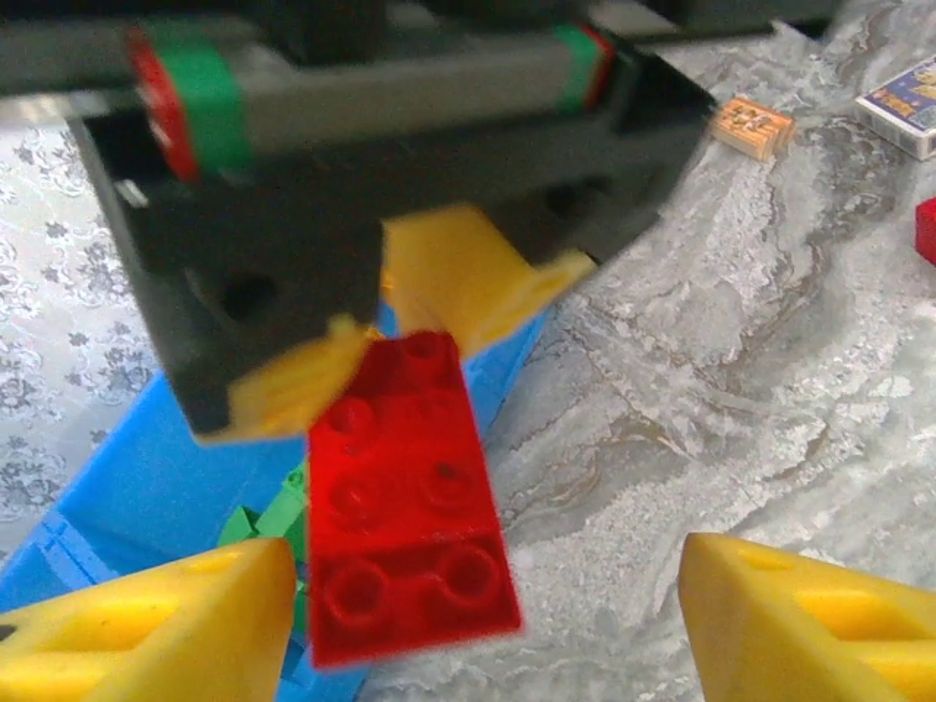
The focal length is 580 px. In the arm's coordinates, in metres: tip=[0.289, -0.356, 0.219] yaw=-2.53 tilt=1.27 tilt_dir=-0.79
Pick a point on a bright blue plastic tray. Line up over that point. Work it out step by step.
Bright blue plastic tray: pixel (151, 503)
Where the gripper would land: (483, 567)
Error right in the image ≈ -0.345 m
Error up in the image ≈ 0.171 m
Image right, in the arm's axes = (cos(yaw), sin(yaw)) = (cos(-2.53), sin(-2.53)) = (-0.819, -0.574)
Image up, in the arm's axes = (-sin(yaw), cos(yaw)) = (0.574, -0.819)
Move = error right × image right + error up × image up = -0.345 × (-0.819, -0.574) + 0.171 × (0.574, -0.819) = (0.381, 0.058) m
Goal = tip + move = (0.289, -0.356) + (0.381, 0.058) = (0.670, -0.298) m
Distance to move = √(0.381² + 0.058²) = 0.385 m
Already lined up (within 0.02 m)? 0.385 ≥ 0.02, so no
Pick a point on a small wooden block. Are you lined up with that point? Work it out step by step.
Small wooden block: pixel (746, 125)
Where the gripper would land: (483, 567)
Error right in the image ≈ 0.123 m
Error up in the image ≈ 0.355 m
Image right, in the arm's axes = (cos(yaw), sin(yaw)) = (cos(-2.53), sin(-2.53)) = (-0.819, -0.574)
Image up, in the arm's axes = (-sin(yaw), cos(yaw)) = (0.574, -0.819)
Move = error right × image right + error up × image up = 0.123 × (-0.819, -0.574) + 0.355 × (0.574, -0.819) = (0.103, -0.361) m
Goal = tip + move = (0.289, -0.356) + (0.103, -0.361) = (0.392, -0.717) m
Distance to move = √(0.103² + (-0.361)²) = 0.375 m
Lined up (within 0.02 m)? 0.375 ≥ 0.02, so no
